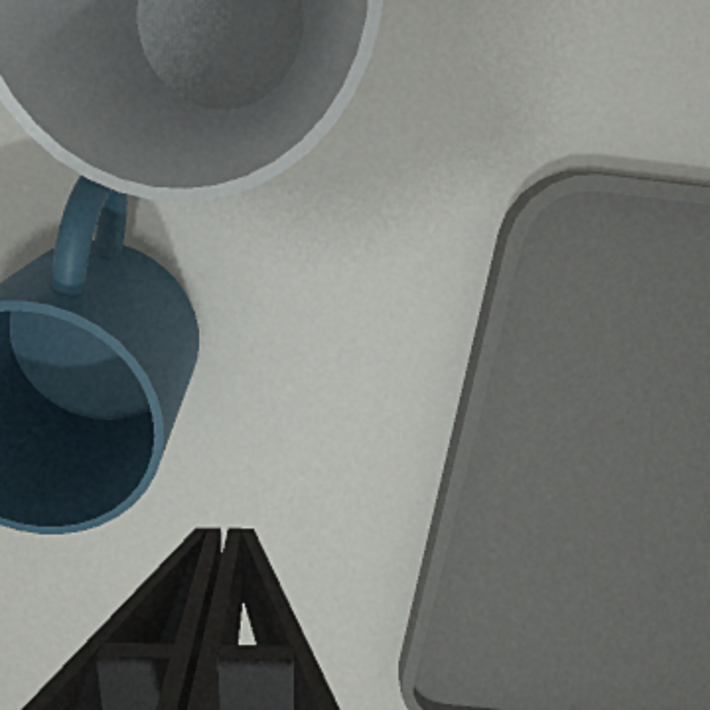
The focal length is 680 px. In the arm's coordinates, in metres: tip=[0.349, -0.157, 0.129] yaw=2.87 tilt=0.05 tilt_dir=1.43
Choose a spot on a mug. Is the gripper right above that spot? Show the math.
Mug: pixel (54, 387)
Going straight down, the gripper lands at: (275, 242)
Offset right in the image ≈ -0.093 m
Offset up in the image ≈ -0.060 m
Image right, in the arm's axes = (cos(yaw), sin(yaw)) = (cos(2.87), sin(2.87)) = (-0.963, 0.268)
Image up, in the arm's axes = (-sin(yaw), cos(yaw)) = (-0.268, -0.963)
Move = offset right · image right + offset up · image up = -0.093 · (-0.963, 0.268) + (-0.060) · (-0.268, -0.963) = (0.106, 0.033) m
Goal = tip + move = (0.349, -0.157) + (0.106, 0.033) = (0.455, -0.124) m
Length of the move = √(0.106² + 0.033²) = 0.111 m
Lined up (within 0.02 m)? 0.111 ≥ 0.02, so no
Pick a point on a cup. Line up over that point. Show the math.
Cup: pixel (174, 83)
Going straight down, the gripper lands at: (275, 242)
Offset right in the image ≈ -0.035 m
Offset up in the image ≈ 0.058 m
Image right, in the arm's axes = (cos(yaw), sin(yaw)) = (cos(2.87), sin(2.87)) = (-0.963, 0.268)
Image up, in the arm's axes = (-sin(yaw), cos(yaw)) = (-0.268, -0.963)
Move = offset right · image right + offset up · image up = -0.035 · (-0.963, 0.268) + 0.058 · (-0.268, -0.963) = (0.018, -0.065) m
Goal = tip + move = (0.349, -0.157) + (0.018, -0.065) = (0.367, -0.222) m
Length of the move = √(0.018² + (-0.065)²) = 0.067 m
Lined up to begin with (within 0.02 m)? 0.067 ≥ 0.02, so no
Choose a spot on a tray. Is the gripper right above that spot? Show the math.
Tray: pixel (671, 454)
Going straight down, the gripper lands at: (275, 242)
Offset right in the image ≈ 0.170 m
Offset up in the image ≈ -0.092 m
Image right, in the arm's axes = (cos(yaw), sin(yaw)) = (cos(2.87), sin(2.87)) = (-0.963, 0.268)
Image up, in the arm's axes = (-sin(yaw), cos(yaw)) = (-0.268, -0.963)
Move = offset right · image right + offset up · image up = 0.170 · (-0.963, 0.268) + (-0.092) · (-0.268, -0.963) = (-0.139, 0.134) m
Goal = tip + move = (0.349, -0.157) + (-0.139, 0.134) = (0.210, -0.023) m
Length of the move = √((-0.139)² + 0.134²) = 0.193 m
Lined up (within 0.02 m)? 0.193 ≥ 0.02, so no
